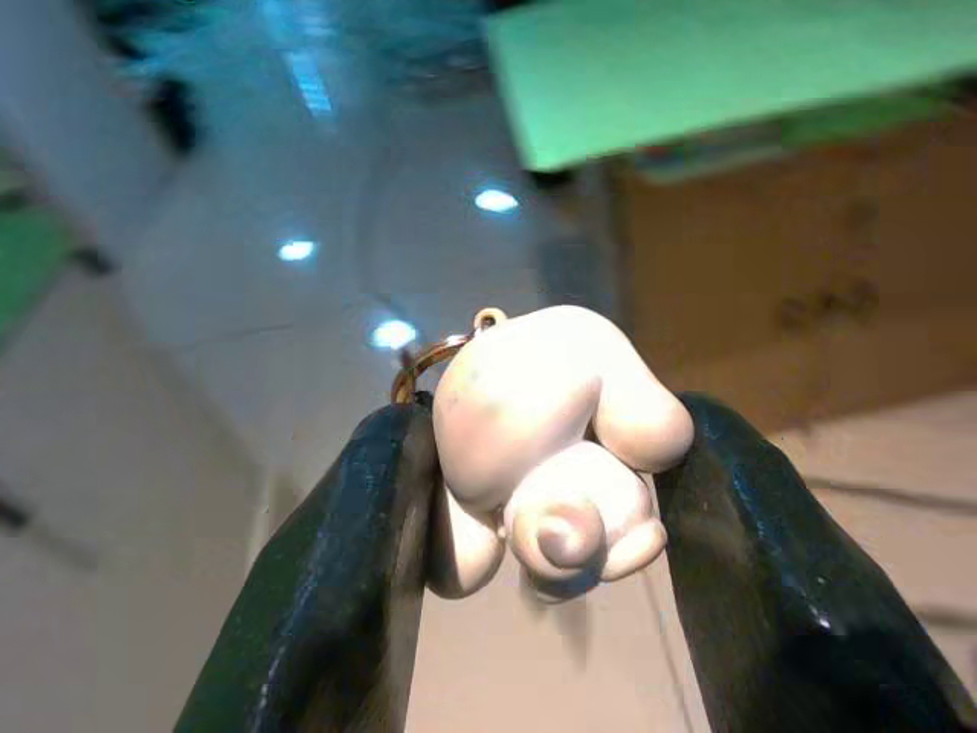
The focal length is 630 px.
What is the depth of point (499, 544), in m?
0.088
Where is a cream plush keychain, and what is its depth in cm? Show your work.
Location: (551, 411)
Opposite edges: (557, 598), (567, 305)
Size in pixels = sqrt((567 - 557)**2 + (598 - 305)**2) = 293 px
Actual size ~ 3.9 cm
Depth = focal length * actual size / size in pixels = 630 * 3.9 / 293 = 8.4 cm
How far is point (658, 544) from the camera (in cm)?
8.2
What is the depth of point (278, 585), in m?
0.060
